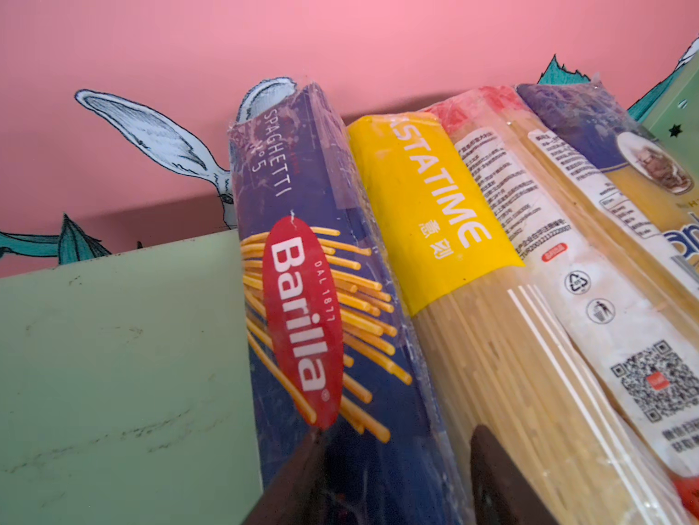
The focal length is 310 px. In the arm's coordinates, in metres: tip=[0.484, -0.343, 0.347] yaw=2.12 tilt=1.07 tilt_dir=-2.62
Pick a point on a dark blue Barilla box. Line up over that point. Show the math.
Dark blue Barilla box: pixel (307, 295)
Going straight down, the gripper lands at: (393, 445)
Gap right in the picture ≈ -0.032 m
Gap up in the picture ≈ 0.045 m
Picture right, in the arm's axes = (cos(yaw), sin(yaw)) = (cos(2.12), sin(2.12)) = (-0.522, 0.853)
Picture up, in the arm's axes = (-sin(yaw), cos(yaw)) = (-0.853, -0.522)
Move = gap right × picture right + gap up × picture up = -0.032 × (-0.522, 0.853) + 0.045 × (-0.853, -0.522) = (-0.022, -0.051) m
Target = tip + move = (0.484, -0.343) + (-0.022, -0.051) = (0.462, -0.394) m
Length of the move = √((-0.022)² + (-0.051)²) = 0.056 m
Lined up before moving (within 0.02 m)? 0.056 ≥ 0.02, so no
